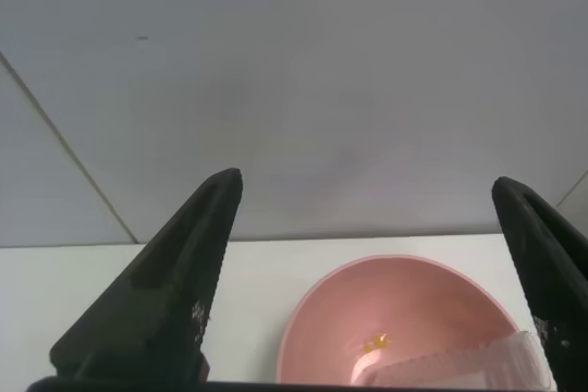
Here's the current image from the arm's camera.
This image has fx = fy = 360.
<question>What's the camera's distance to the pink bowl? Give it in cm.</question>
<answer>26.6</answer>
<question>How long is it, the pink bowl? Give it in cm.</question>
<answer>13.1</answer>
